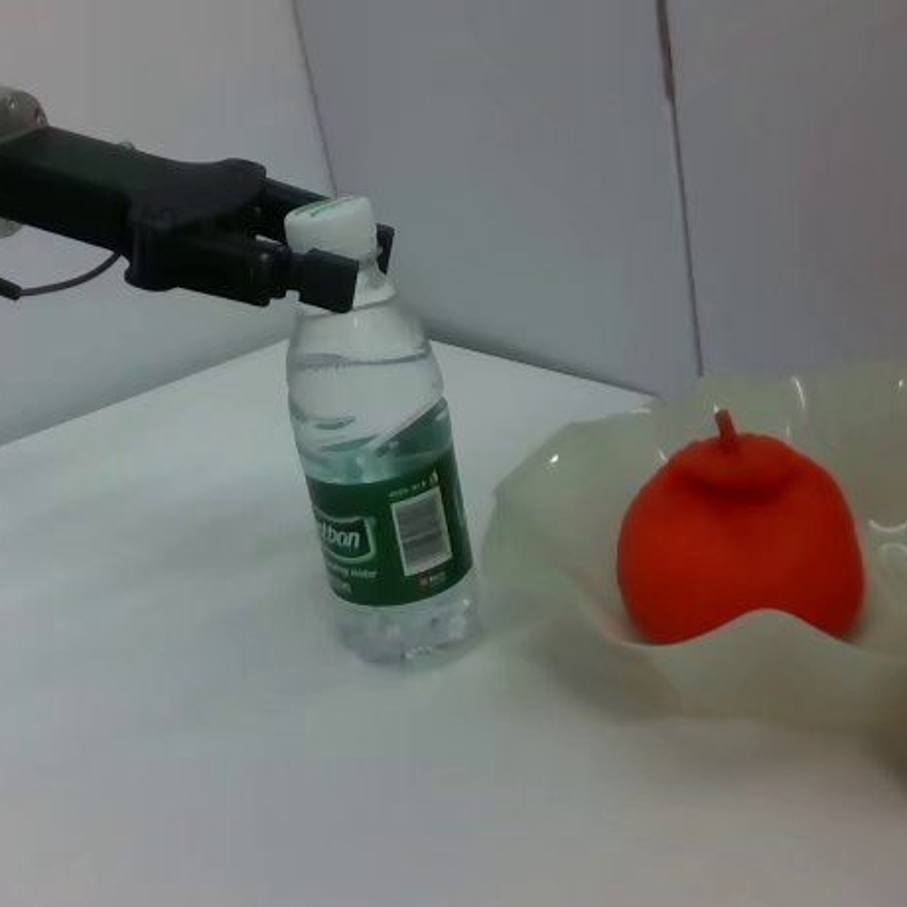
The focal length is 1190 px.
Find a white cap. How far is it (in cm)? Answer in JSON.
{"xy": [338, 225], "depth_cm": 41.8}
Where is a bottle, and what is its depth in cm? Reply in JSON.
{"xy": [369, 413], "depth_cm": 44.0}
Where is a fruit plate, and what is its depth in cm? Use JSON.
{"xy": [864, 422], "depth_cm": 50.0}
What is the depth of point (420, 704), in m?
0.46
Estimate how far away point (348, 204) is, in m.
0.42
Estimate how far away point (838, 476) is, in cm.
50.4
